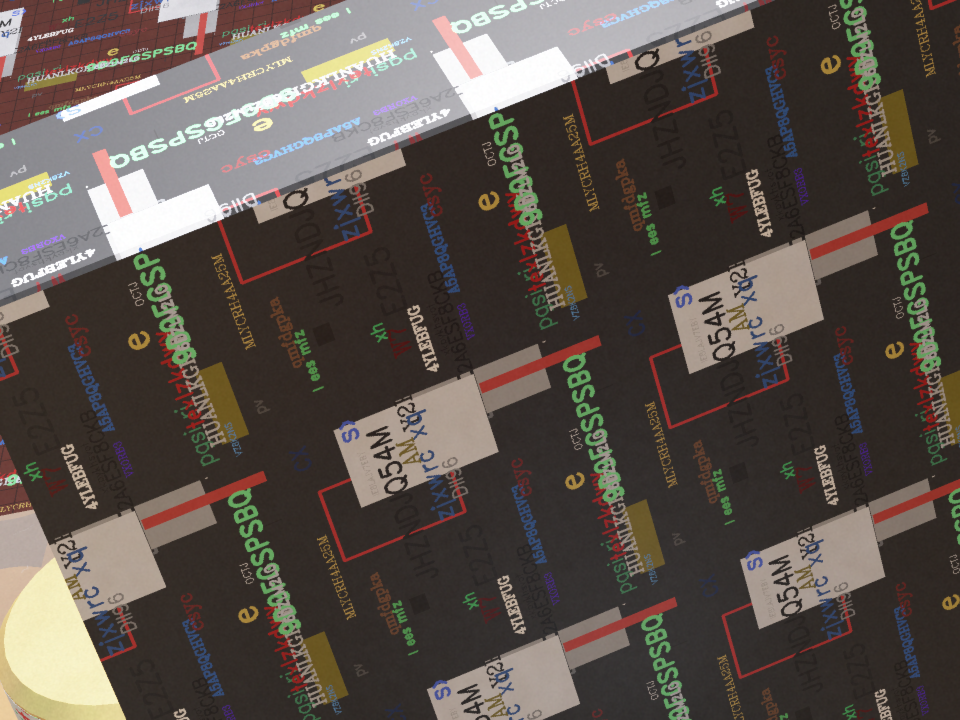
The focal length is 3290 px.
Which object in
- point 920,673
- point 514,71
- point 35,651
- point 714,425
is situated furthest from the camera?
point 35,651

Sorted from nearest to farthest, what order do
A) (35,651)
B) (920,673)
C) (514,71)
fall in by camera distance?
(514,71) → (920,673) → (35,651)

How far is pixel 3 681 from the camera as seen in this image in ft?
2.931

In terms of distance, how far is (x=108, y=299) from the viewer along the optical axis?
1.780ft

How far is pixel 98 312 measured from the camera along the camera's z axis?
543 millimetres

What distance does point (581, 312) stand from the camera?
1.880 ft

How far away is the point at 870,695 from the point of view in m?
0.643

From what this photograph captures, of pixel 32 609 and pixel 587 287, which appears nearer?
pixel 587 287

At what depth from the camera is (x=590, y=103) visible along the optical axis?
21.68 inches

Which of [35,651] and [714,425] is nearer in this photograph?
[714,425]

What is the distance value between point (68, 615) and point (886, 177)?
38.8 cm

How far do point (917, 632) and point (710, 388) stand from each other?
80mm

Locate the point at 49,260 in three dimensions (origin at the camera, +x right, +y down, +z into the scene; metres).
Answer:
(-0.071, -0.016, 0.543)

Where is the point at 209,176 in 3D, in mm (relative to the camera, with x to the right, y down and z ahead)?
(-45, -31, 551)

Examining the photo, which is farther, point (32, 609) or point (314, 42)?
point (32, 609)

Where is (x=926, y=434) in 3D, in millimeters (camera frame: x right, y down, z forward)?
(83, 14, 612)

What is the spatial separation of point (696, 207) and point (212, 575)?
0.107 metres

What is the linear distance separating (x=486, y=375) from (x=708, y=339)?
0.136ft

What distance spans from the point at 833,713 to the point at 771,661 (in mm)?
21

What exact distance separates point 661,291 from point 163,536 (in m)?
0.097

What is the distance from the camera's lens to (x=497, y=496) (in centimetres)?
58.9

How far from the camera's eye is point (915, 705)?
25.50 inches

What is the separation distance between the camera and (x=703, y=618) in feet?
2.031
